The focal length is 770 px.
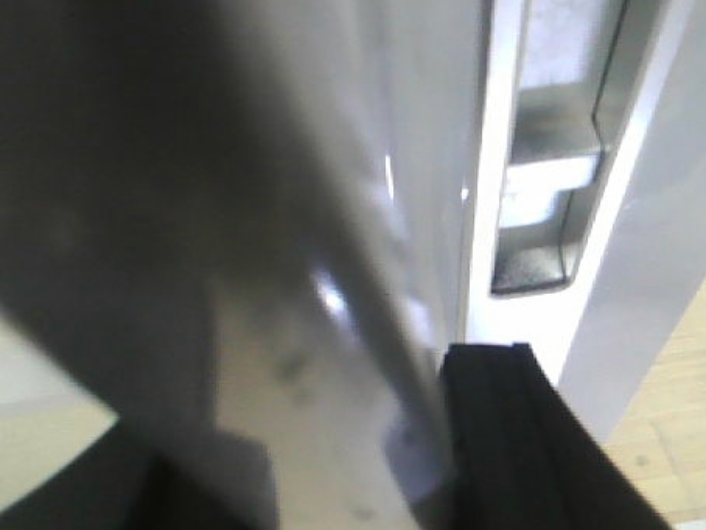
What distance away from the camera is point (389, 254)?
0.197 meters

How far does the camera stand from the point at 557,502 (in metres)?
0.078

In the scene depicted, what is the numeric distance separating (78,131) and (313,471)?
4.7cm

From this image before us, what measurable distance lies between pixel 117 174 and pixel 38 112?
0.011 m

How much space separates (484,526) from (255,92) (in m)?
0.115

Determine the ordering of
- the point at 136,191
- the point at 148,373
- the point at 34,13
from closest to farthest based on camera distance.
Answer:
the point at 148,373, the point at 136,191, the point at 34,13

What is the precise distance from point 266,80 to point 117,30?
0.084 metres

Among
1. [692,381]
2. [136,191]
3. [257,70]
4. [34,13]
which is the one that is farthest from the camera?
[692,381]

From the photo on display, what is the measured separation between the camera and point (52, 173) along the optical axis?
0.291 ft

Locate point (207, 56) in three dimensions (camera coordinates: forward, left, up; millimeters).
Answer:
(114, 22, 32)

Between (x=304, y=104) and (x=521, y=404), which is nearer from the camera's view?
(x=521, y=404)

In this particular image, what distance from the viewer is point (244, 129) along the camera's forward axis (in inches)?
4.94

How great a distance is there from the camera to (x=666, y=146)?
4.96 inches

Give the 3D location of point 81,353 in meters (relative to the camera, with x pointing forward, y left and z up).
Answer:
(0.066, 0.023, -0.007)

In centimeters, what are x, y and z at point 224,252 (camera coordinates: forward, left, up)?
(8.5, 1.4, 0.1)

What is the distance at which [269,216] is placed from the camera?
0.348ft

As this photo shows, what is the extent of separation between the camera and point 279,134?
0.172 meters

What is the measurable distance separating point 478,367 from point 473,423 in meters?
0.010

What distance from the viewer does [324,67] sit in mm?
179

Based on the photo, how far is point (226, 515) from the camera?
0.274 feet

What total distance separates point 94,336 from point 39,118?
28 mm

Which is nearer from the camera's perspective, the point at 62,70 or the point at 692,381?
the point at 62,70

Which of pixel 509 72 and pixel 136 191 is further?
pixel 509 72
